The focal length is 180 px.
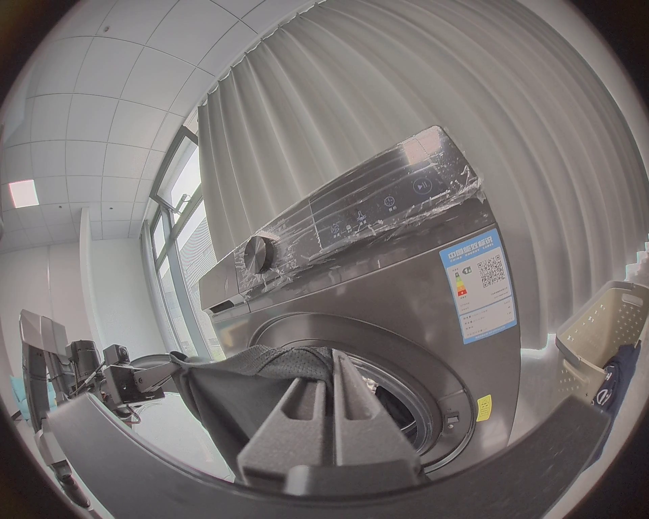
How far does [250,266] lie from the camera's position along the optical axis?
257 millimetres

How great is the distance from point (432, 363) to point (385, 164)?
0.238 metres

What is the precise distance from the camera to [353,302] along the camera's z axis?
20.6 cm

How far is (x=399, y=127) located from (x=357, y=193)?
0.667m

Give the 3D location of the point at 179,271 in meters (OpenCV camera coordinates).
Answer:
(-2.141, 0.188, 2.112)

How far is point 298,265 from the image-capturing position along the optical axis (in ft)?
0.733

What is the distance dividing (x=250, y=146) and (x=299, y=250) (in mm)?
1089

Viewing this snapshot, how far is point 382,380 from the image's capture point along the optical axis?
7.98 inches

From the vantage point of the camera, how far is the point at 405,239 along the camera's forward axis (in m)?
0.170

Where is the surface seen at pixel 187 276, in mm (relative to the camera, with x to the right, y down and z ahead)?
(-1943, 246, 2062)

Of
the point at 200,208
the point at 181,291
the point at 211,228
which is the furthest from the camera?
the point at 181,291

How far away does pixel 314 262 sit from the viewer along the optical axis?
0.214m

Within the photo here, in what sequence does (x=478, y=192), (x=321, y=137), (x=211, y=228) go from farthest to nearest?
(x=211, y=228)
(x=321, y=137)
(x=478, y=192)

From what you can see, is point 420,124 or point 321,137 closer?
point 420,124

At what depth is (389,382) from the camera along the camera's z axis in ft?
0.653

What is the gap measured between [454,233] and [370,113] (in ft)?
2.549

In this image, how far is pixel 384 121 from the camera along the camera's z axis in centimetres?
60.2

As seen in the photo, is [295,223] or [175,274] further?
[175,274]

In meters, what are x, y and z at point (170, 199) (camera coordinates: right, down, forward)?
(-2.433, -0.931, 2.116)

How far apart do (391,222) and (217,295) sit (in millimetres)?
364

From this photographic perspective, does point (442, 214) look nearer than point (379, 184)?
Yes

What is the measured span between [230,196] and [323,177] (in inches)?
26.80

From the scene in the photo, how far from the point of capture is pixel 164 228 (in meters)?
2.103
